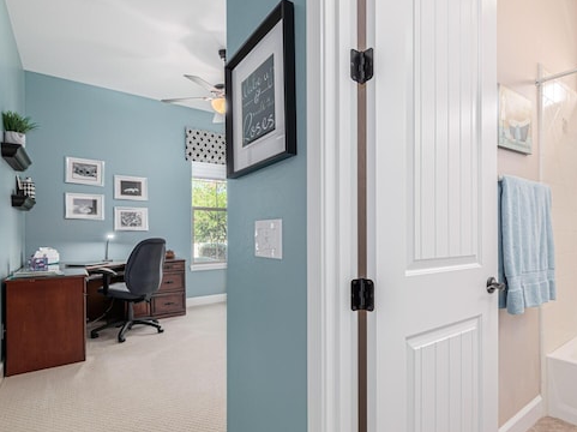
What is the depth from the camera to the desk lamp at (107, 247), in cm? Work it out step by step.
Edges: (110, 233), (107, 261)
Real size parallel to the image plane ≈ 34.9 cm
Size in pixels = √((110 - 107)² + (261 - 233)²) = 28 px
Focal length ≈ 360 px
Distance = focal length · real size / size in pixels = 360 · 34.9 / 28 = 448.7 cm
